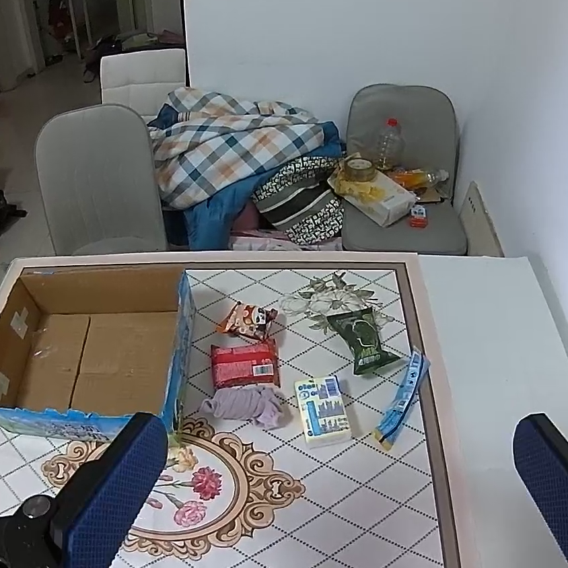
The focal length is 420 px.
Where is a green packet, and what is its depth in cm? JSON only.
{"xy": [362, 342], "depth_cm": 63.1}
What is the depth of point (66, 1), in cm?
303.1
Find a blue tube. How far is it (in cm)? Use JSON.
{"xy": [404, 396], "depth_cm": 60.6}
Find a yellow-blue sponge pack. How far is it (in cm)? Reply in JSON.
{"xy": [325, 411], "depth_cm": 55.7}
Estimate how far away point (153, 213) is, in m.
1.119
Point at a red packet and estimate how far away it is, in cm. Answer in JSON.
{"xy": [246, 364], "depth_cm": 61.7}
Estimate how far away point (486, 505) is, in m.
0.522
